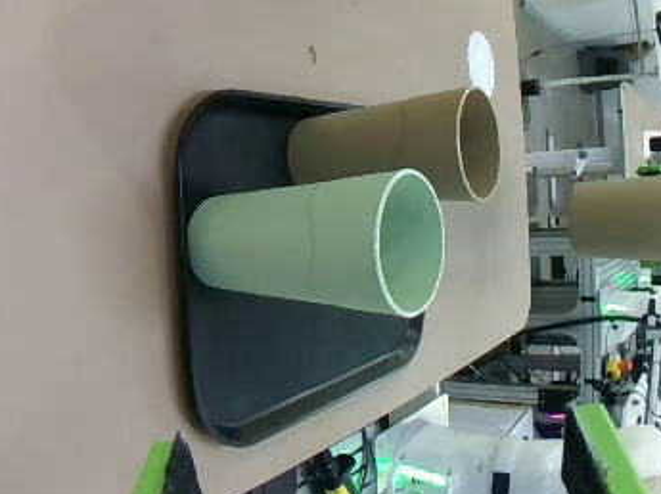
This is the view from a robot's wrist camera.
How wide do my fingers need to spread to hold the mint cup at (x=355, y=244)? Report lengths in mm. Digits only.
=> 71
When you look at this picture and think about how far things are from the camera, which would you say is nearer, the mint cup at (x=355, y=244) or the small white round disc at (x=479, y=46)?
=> mint cup
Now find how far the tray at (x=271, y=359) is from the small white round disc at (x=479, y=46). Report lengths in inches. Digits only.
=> 23.0
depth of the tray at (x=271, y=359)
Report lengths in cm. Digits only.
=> 53.4
